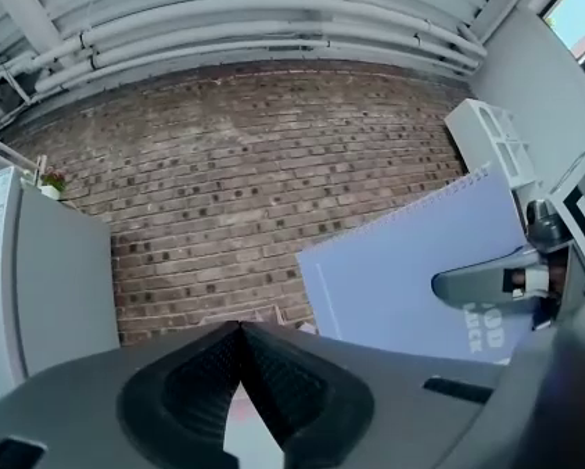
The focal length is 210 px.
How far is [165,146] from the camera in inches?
35.84

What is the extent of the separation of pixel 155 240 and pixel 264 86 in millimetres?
1108

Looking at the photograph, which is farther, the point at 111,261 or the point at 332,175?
the point at 332,175

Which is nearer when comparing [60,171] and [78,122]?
[60,171]

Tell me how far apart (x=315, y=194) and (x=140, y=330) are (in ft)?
3.466

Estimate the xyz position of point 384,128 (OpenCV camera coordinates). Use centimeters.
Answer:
(62.4, -67.1, 126.4)

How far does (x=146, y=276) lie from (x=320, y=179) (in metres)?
0.977

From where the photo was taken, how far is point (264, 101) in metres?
1.096

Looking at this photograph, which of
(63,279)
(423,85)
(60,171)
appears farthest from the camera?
(423,85)

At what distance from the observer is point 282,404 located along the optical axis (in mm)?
79

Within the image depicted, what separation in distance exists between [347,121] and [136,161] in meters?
1.247

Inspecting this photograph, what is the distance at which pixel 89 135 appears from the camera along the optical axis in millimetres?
804

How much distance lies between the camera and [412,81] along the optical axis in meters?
1.486

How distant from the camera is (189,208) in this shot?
891mm

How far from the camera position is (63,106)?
0.768 metres

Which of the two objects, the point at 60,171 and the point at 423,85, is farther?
the point at 423,85

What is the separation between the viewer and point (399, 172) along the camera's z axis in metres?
1.218

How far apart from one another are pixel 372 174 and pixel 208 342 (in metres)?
1.248

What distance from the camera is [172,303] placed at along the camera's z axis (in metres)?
0.805

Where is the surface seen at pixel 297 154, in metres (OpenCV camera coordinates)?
(0.035, -0.420, 1.073)

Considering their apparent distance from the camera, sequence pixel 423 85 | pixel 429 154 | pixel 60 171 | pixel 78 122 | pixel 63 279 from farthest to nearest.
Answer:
pixel 423 85 → pixel 429 154 → pixel 78 122 → pixel 60 171 → pixel 63 279

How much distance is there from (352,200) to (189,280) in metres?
0.895

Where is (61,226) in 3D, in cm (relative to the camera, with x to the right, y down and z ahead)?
(-71.3, -0.9, 41.4)
